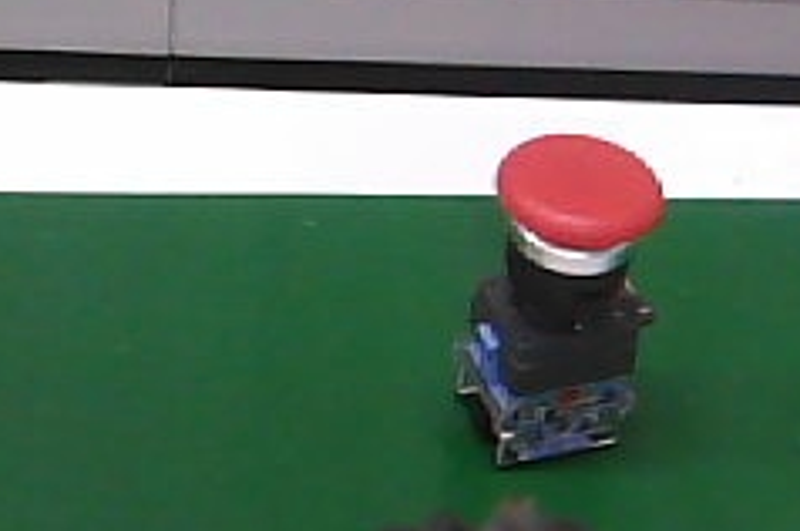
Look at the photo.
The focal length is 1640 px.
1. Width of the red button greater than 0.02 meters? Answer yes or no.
Yes
